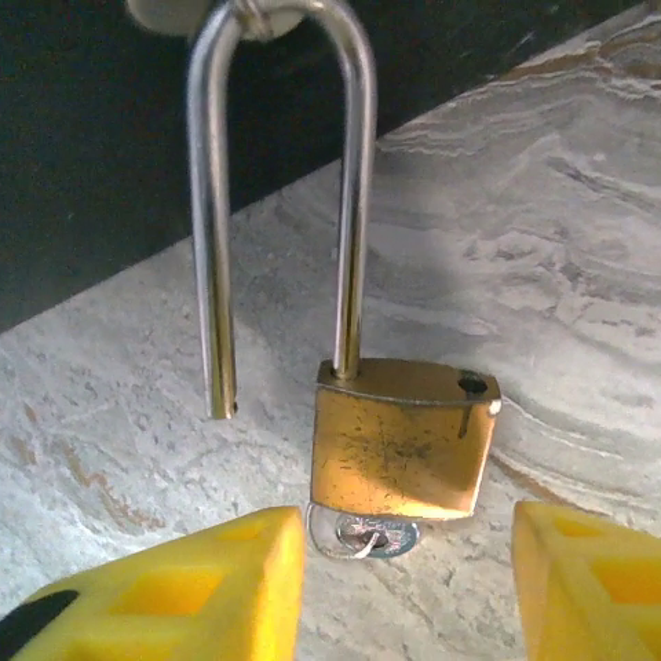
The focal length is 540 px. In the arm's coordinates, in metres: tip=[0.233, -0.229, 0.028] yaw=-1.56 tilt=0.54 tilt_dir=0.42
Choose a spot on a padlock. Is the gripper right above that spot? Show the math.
Padlock: pixel (404, 427)
Where the gripper would land: (404, 534)
Gap right in the image ~ 0.002 m
Gap up in the image ~ 0.019 m
Image right, in the arm's axes = (cos(yaw), sin(yaw)) = (cos(-1.56), sin(-1.56)) = (0.011, -1.000)
Image up, in the arm's axes = (-sin(yaw), cos(yaw)) = (1.000, 0.011)
Move = gap right * image right + gap up * image up = 0.002 * (0.011, -1.000) + 0.019 * (1.000, 0.011) = (0.019, -0.002) m
Target = tip + move = (0.233, -0.229) + (0.019, -0.002) = (0.252, -0.231) m
Distance to move = sqrt(0.019**2 + (-0.002)**2) = 0.019 m
Lined up (within 0.02 m)? 0.019 < 0.02, so yes
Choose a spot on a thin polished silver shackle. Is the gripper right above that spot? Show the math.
Thin polished silver shackle: pixel (216, 42)
Where the gripper would land: (404, 534)
Gap right in the image ~ -0.013 m
Gap up in the image ~ 0.067 m
Image right, in the arm's axes = (cos(yaw), sin(yaw)) = (cos(-1.56), sin(-1.56)) = (0.011, -1.000)
Image up, in the arm's axes = (-sin(yaw), cos(yaw)) = (1.000, 0.011)
Move = gap right * image right + gap up * image up = -0.013 * (0.011, -1.000) + 0.067 * (1.000, 0.011) = (0.067, 0.014) m
Target = tip + move = (0.233, -0.229) + (0.067, 0.014) = (0.300, -0.215) m
Distance to move = sqrt(0.067**2 + 0.014**2) = 0.068 m
Lined up (within 0.02 m)? 0.068 >= 0.02, so no
